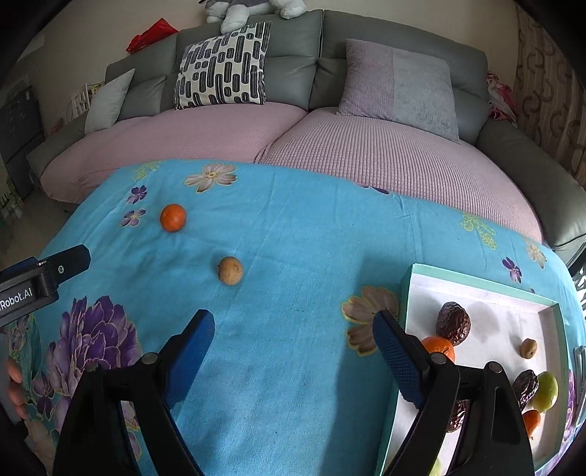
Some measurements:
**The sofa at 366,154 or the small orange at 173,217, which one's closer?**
small orange

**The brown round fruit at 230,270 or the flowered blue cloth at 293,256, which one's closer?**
brown round fruit

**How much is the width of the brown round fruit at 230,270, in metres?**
0.024

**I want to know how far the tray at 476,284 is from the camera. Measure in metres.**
0.175

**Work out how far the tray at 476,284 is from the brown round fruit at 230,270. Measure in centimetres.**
25.1

